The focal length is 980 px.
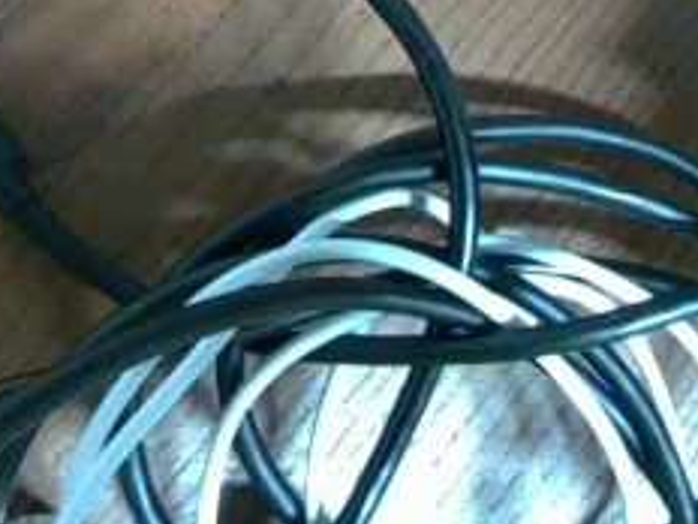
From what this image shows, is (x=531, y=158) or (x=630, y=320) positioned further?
(x=531, y=158)

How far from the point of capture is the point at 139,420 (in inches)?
5.68

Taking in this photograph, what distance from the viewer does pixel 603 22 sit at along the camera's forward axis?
188 millimetres

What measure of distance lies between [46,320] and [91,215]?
0.060 ft

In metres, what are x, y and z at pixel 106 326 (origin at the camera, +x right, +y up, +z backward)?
(-0.034, -0.009, -0.142)

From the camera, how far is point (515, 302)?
150 millimetres

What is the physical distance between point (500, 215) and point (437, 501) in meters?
0.053

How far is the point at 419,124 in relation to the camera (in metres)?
0.178

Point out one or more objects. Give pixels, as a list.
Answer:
- white cord [133, 438]

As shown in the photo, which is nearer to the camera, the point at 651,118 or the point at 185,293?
the point at 185,293

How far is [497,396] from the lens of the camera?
18.3 cm

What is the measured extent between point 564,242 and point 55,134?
0.308 ft

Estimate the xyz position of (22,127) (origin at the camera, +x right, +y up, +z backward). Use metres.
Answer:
(-0.053, 0.022, -0.160)

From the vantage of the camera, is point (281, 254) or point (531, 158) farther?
point (531, 158)

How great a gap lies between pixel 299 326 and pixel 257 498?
3.9 centimetres

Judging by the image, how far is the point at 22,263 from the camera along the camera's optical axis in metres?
0.161

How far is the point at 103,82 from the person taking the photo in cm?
16.3

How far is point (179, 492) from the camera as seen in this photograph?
0.166m
